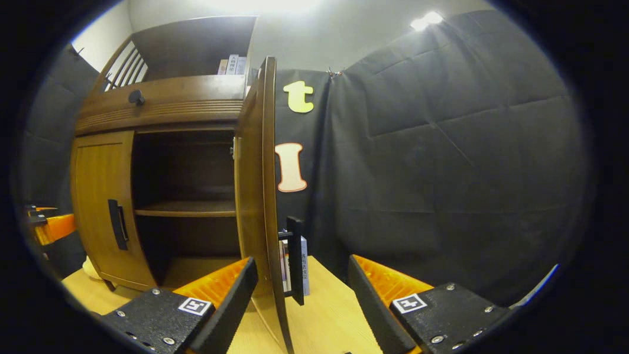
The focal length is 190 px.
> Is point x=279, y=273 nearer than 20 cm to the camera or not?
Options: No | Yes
Yes
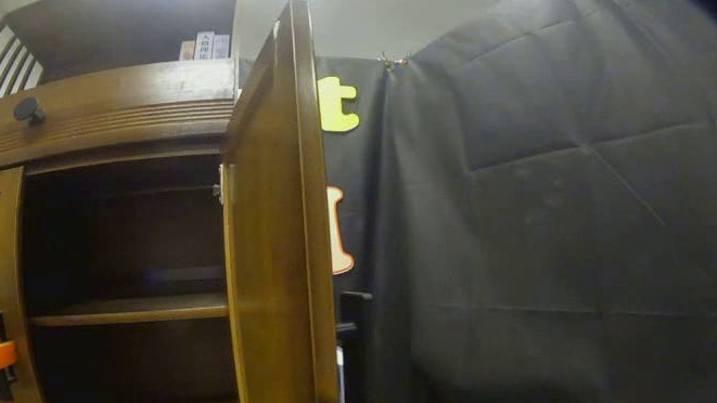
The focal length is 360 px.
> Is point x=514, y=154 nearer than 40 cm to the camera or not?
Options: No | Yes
No
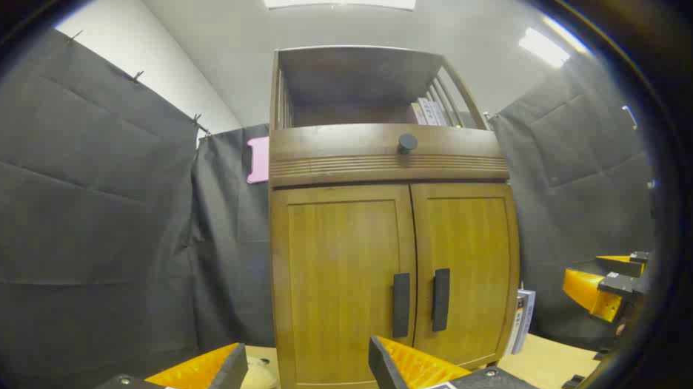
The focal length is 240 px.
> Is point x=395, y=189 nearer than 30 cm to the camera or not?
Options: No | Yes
No
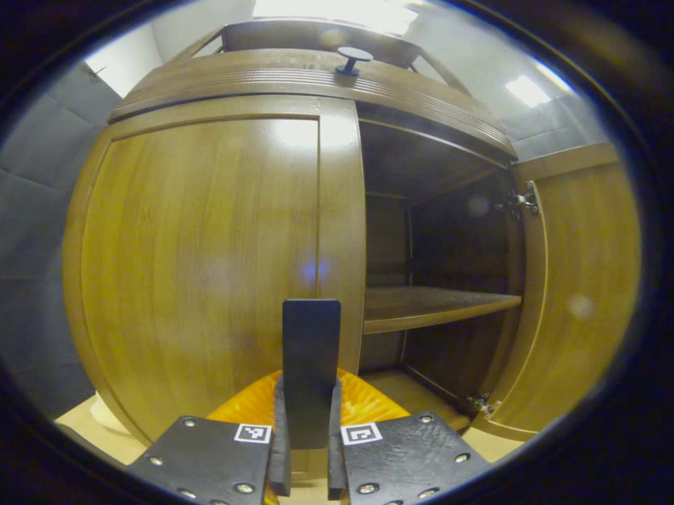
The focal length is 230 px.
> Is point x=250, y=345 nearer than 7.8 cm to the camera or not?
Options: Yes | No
No
